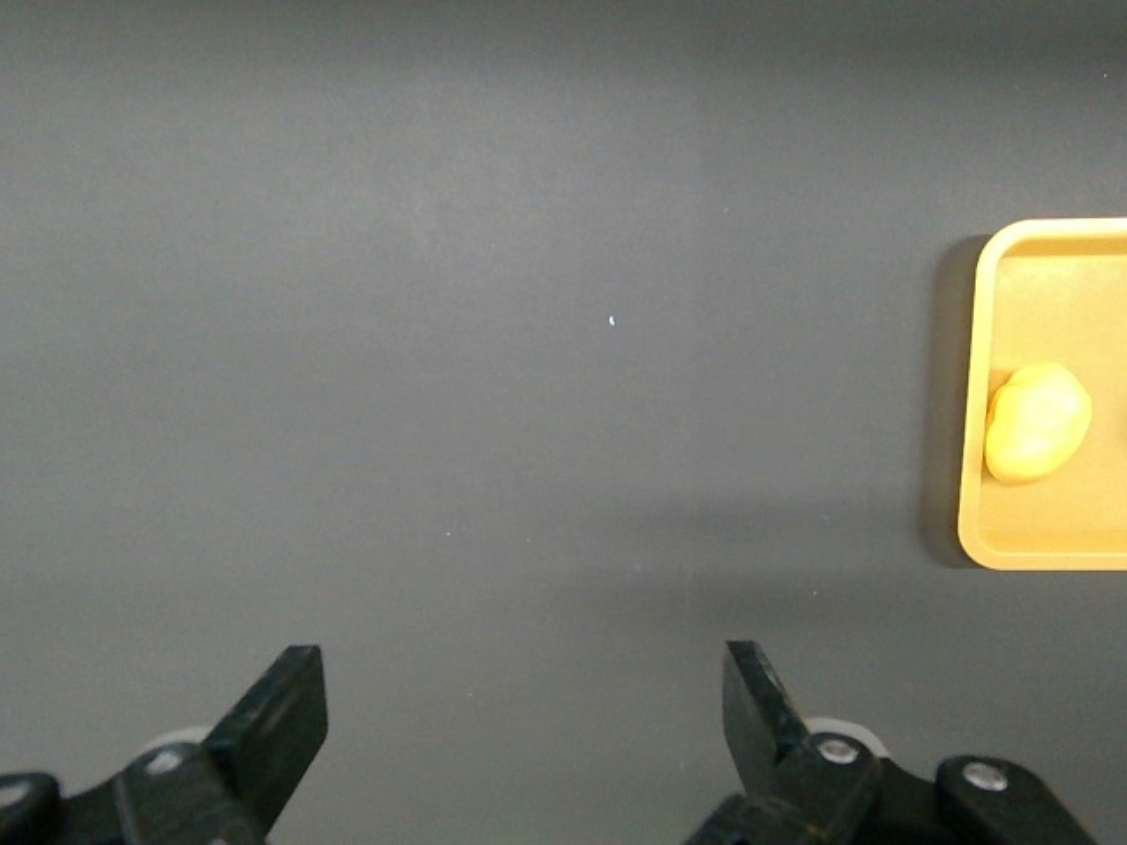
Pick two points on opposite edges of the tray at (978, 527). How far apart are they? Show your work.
Actual size ≈ 25.8 cm
Edges: (1042, 220), (1042, 567)
Size in the image = 567 − 220 = 347 px
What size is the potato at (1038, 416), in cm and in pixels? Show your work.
Actual size ≈ 8.4 cm
Edges: (1038, 363), (1038, 479)
Size in the image = 479 − 363 = 116 px
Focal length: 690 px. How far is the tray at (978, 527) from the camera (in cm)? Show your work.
Depth = focal length × actual size / size in the image = 690 × 25.8 / 347 = 51.3 cm
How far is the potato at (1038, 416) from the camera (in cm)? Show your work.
Depth = focal length × actual size / size in the image = 690 × 8.4 / 116 = 50.0 cm
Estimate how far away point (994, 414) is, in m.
0.503
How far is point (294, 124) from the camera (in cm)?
52.5
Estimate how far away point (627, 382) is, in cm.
54.2
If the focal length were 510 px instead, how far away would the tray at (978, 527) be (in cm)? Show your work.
Depth = focal length × actual size / size in the image = 510 × 25.8 / 347 = 37.9 cm
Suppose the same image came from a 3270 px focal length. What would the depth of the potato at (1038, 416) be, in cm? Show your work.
Depth = focal length × actual size / size in the image = 3270 × 8.4 / 116 = 236.8 cm
